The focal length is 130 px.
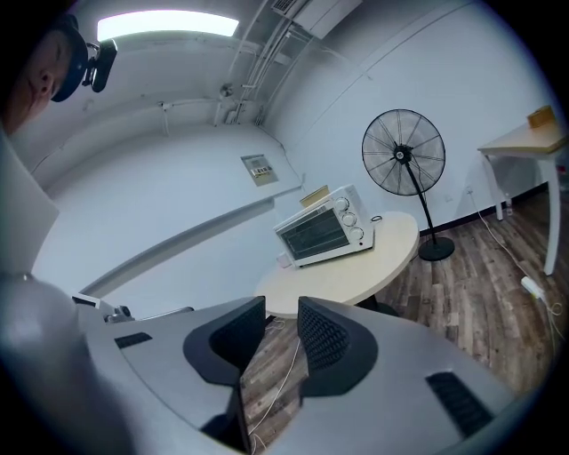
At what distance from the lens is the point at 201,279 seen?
1236 mm

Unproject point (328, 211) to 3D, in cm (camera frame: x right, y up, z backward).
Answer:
(18.1, 7.5, -51.2)

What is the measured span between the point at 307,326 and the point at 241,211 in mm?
1734

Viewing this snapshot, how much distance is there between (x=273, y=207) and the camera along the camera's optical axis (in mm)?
1973

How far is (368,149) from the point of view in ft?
3.478

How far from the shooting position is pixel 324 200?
50.4 centimetres

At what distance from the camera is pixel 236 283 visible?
1407 mm

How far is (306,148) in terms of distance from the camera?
1.977m

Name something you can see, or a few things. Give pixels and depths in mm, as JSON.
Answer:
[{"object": "toaster oven", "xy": [325, 229], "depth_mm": 556}]

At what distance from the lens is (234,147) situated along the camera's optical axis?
1.834 m

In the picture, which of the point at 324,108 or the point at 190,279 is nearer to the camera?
the point at 190,279

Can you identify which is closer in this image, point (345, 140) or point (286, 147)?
point (345, 140)

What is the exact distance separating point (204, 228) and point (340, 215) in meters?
1.446

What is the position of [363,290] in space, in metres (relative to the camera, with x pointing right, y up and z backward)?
(0.210, -0.158, -0.302)

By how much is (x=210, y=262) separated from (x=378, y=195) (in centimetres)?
221.5

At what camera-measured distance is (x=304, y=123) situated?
177.7 centimetres

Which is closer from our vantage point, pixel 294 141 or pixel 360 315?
pixel 360 315

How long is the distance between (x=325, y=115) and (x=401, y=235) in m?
2.005
